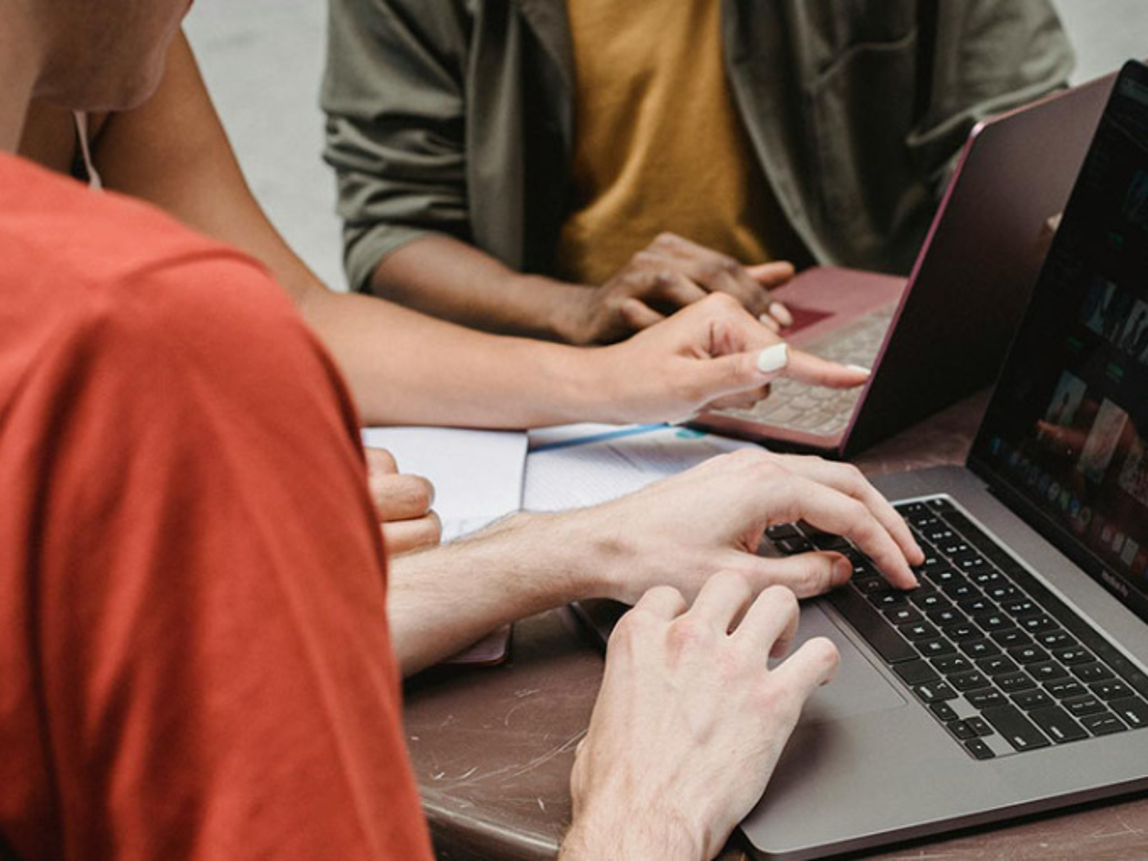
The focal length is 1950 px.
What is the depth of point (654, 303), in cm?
151.3
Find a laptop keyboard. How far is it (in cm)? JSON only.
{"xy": [817, 399], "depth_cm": 136.8}
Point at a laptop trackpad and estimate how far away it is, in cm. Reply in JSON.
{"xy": [848, 679], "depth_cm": 103.8}
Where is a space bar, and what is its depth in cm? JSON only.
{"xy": [871, 625], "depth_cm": 107.8}
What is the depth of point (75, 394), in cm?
68.7
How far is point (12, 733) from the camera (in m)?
0.706
